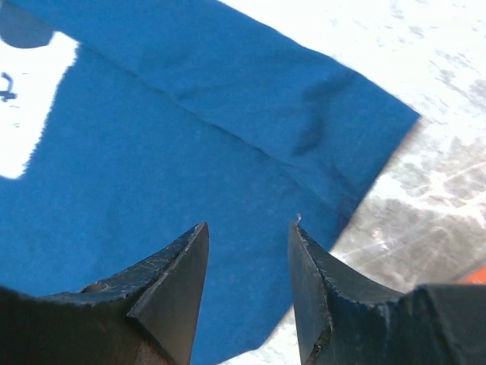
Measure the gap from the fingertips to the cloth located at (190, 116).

5.5 inches.

